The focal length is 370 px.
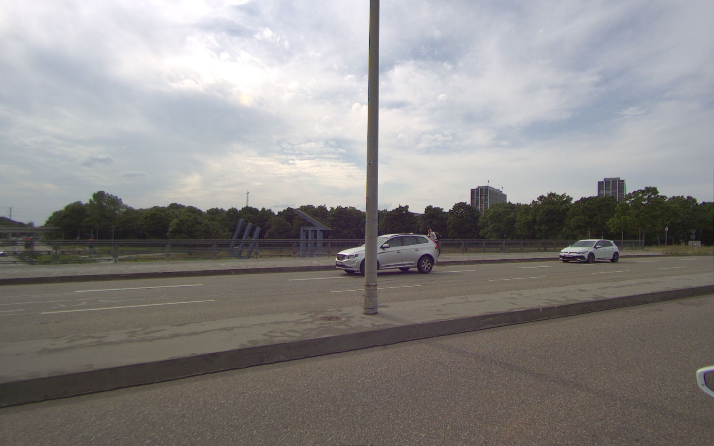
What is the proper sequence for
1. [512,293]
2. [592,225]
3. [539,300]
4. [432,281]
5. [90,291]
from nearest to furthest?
[539,300] → [512,293] → [90,291] → [432,281] → [592,225]

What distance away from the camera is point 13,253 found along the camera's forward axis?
50.9 ft

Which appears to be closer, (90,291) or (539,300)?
(539,300)

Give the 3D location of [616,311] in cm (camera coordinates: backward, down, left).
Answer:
(-639, 144, -448)

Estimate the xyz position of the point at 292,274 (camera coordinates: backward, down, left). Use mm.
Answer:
(-13198, 1705, 2414)

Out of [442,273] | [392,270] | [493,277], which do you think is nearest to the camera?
[493,277]

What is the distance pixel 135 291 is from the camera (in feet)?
29.2

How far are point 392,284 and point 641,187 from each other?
238ft

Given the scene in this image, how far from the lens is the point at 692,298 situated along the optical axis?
310 inches

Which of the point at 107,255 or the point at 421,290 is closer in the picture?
the point at 421,290

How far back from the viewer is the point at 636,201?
61.8 m

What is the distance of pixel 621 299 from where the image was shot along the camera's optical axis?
7354 millimetres

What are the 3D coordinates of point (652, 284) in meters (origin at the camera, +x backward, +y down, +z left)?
(-8.38, 1.29, -6.69)

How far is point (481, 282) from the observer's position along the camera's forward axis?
1059cm

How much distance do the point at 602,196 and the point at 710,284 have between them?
75.1m

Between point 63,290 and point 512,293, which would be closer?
point 512,293

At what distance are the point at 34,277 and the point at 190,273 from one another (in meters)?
4.83

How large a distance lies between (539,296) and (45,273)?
15.1m

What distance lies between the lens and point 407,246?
1538 cm

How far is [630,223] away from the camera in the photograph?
205 ft

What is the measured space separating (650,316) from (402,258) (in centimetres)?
962

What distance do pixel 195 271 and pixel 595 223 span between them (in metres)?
80.9

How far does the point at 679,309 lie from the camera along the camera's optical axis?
6.73 metres
